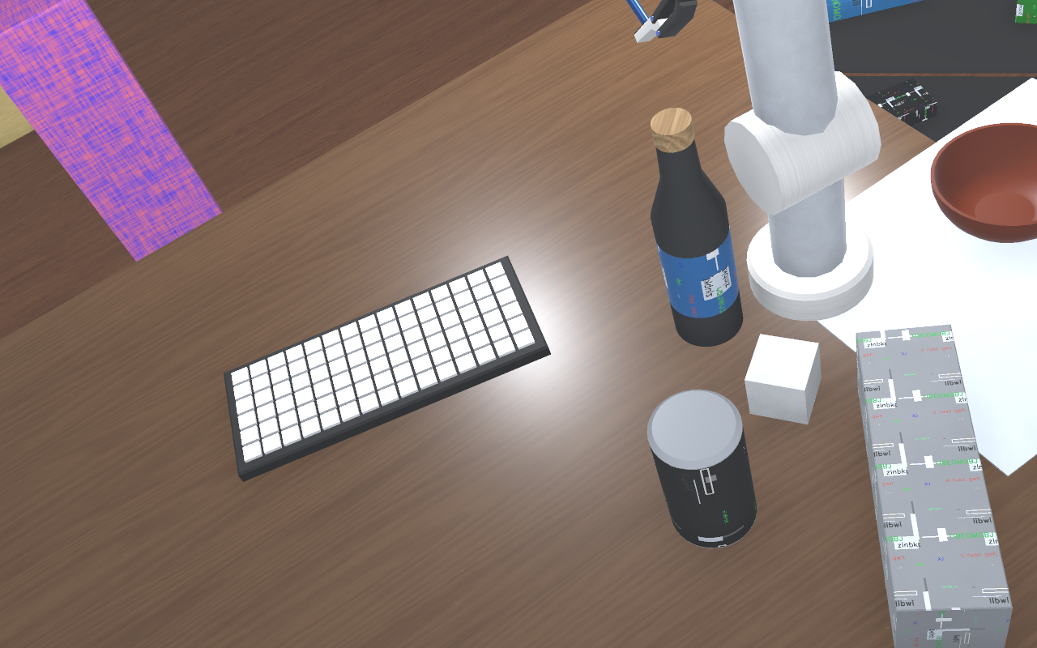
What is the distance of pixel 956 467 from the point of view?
28.52 inches

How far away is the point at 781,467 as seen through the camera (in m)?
0.841

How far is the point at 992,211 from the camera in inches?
37.02

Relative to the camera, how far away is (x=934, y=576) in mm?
682

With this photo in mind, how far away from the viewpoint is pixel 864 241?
91.5 centimetres

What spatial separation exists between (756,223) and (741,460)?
1.097 ft

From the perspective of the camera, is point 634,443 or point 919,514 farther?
point 634,443

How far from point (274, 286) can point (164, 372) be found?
14.1 cm

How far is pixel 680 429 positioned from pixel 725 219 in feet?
0.627

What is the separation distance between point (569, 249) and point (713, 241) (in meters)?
0.235

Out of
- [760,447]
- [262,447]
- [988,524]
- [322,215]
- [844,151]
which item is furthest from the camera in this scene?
[322,215]

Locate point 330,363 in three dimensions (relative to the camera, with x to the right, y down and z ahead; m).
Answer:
(-0.178, 0.037, 1.012)

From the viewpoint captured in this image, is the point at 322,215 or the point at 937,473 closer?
the point at 937,473

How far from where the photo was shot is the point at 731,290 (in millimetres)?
893

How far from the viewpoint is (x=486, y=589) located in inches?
33.03

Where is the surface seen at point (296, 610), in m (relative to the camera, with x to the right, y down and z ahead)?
(-0.180, 0.233, 0.871)

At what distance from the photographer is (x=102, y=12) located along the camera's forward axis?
3.325 meters
